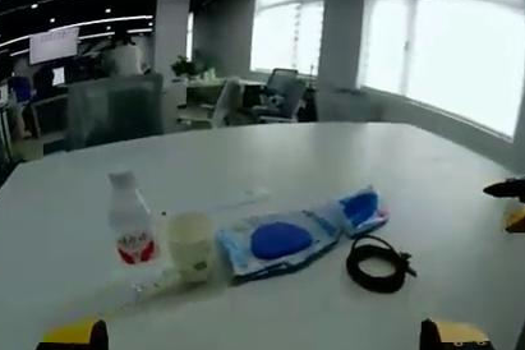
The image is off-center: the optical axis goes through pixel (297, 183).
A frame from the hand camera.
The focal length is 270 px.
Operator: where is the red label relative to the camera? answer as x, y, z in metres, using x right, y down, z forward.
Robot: (-0.171, 0.055, 0.285)
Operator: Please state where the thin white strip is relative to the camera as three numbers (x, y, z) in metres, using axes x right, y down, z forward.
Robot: (-0.080, 0.018, 0.532)
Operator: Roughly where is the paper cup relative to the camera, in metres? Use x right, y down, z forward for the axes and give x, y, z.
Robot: (-0.109, 0.062, 0.322)
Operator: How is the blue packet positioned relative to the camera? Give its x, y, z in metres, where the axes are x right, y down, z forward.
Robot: (0.152, 0.028, 0.505)
